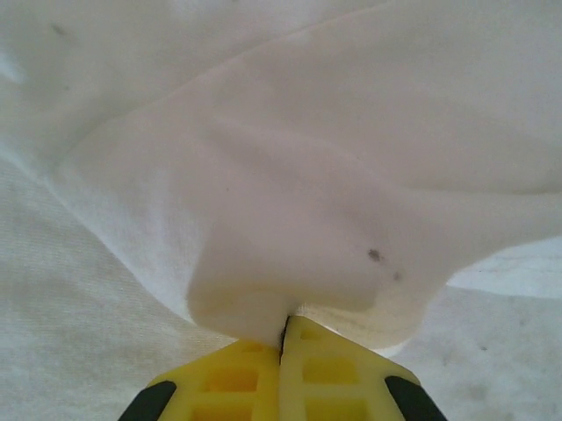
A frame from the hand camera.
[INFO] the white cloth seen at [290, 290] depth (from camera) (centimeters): 10
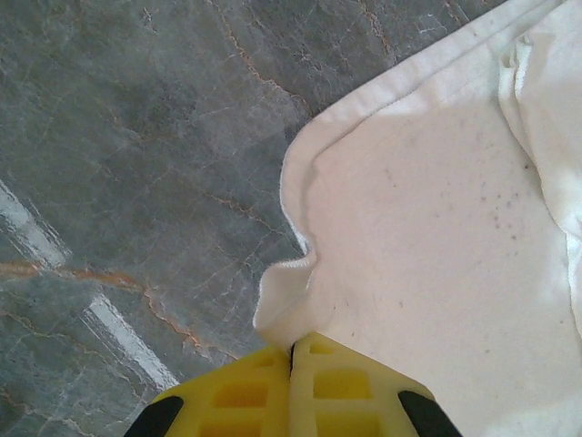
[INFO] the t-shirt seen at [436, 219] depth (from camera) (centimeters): 21
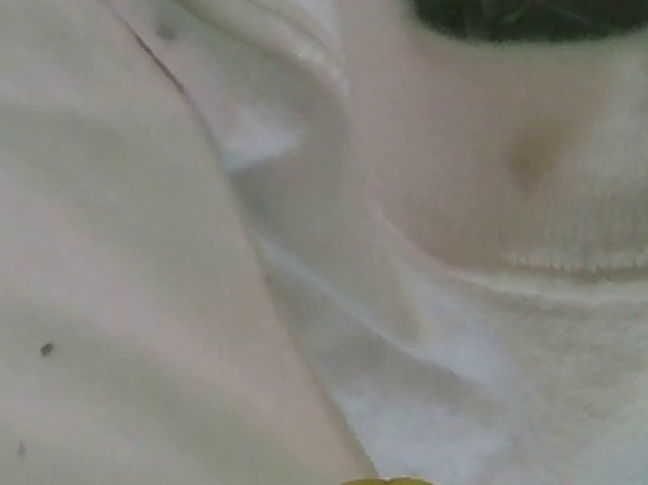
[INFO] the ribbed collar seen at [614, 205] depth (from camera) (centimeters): 10
